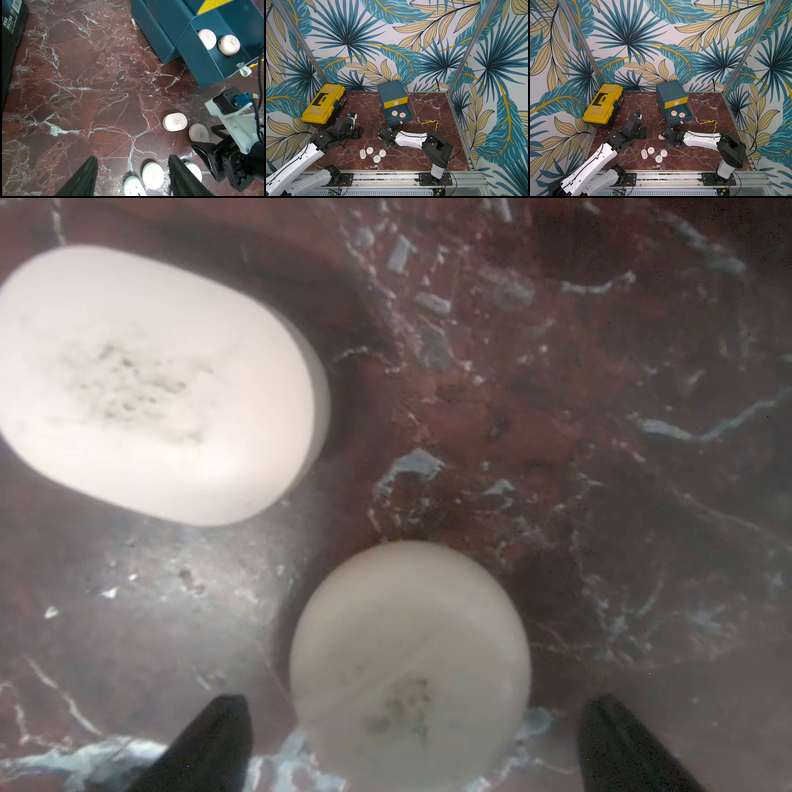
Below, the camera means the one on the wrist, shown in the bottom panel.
Looking at the round-looking peach-pink case @ (408, 668), how wide is it?
Answer: Approximately 1.9 inches
How far does the round-looking peach-pink case @ (408, 668) lie from the point of view of this shot?
Answer: Approximately 3.5 inches
